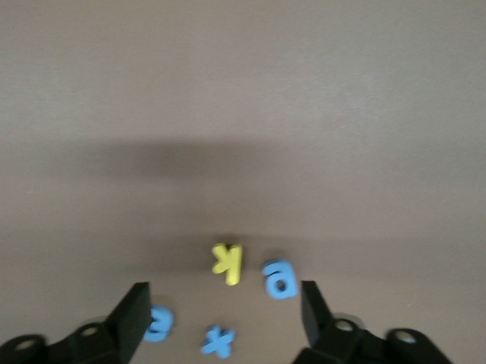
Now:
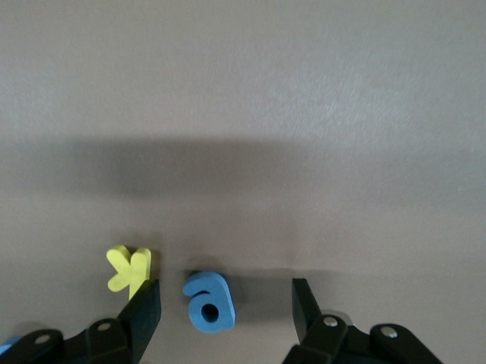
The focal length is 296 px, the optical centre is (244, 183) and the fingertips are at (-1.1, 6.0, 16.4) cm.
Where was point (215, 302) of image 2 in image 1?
[284, 278]
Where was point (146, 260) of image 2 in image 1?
[239, 251]
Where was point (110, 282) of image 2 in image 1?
[216, 267]
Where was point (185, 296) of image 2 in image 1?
[263, 275]
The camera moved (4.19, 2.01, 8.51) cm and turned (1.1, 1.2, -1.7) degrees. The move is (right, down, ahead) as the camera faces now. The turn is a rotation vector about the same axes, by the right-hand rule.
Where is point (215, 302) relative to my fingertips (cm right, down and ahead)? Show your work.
In image 1: (284, 278)
Lens distortion: small
With the camera's turn undone = (284, 278) rotated by (-1.1, -1.2, 1.7) degrees = (275, 285)
Shift in x = 275 - 215 = 60 px
Pixels from centre = 275 - 244 = 31 px
Depth = (focal length · move right - pixels from centre · move ahead) / shift = (296 · 4.19 - 31 · 8.51) / 60 = (1240.24 - 263.81) / 60 = 976.43 / 60 = 16.3 cm
Right of the camera = (x - centre x) · depth / focal length = (215 - 244) · 16.3 / 296 = -1.6 cm
Down from the camera = (y - centre y) · depth / focal length = (302 - 183) · 16.3 / 296 = 6.6 cm
From the fingertips = (right, down, depth) - fingertips = (-1.6, 6.6, 16.3) - (-1.1, 6.0, 16.4) = (-0.5, 0.6, -0.1) cm
Would closing now pinch that exact spot? yes
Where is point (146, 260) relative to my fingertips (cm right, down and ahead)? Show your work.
In image 1: (239, 251)
Lens distortion: small
With the camera's turn undone = (239, 251) rotated by (-1.1, -1.2, 1.7) degrees = (231, 257)
Shift in x = 231 - 146 = 85 px
Pixels from centre = 231 - 244 = -13 px
Depth = (focal length · move right - pixels from centre · move ahead) / shift = (296 · 4.19 - (-13) · 8.51) / 85 = (1240.24 - (-110.63)) / 85 = 1350.87 / 85 = 15.9 cm
Right of the camera = (x - centre x) · depth / focal length = (146 - 244) · 15.9 / 296 = -5.3 cm
Down from the camera = (y - centre y) · depth / focal length = (260 - 183) · 15.9 / 296 = 4.1 cm
From the fingertips = (right, down, depth) - fingertips = (-5.3, 4.1, 15.9) - (-1.1, 6.0, 16.4) = (-4.2, -1.9, -0.5) cm
Would closing now pinch that exact spot? no
